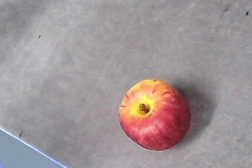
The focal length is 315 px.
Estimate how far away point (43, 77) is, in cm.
46.6
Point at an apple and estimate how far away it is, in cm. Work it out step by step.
Position in the image: (154, 114)
Edges: (125, 95), (185, 135)
Span in the image = √((185 - 125)² + (135 - 95)²) = 72 px
Physical span ≈ 7.3 cm
Depth = focal length · physical span / span in the image = 315 · 7.3 / 72 = 31.9 cm
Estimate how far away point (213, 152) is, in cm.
33.0
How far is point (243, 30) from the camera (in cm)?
35.5
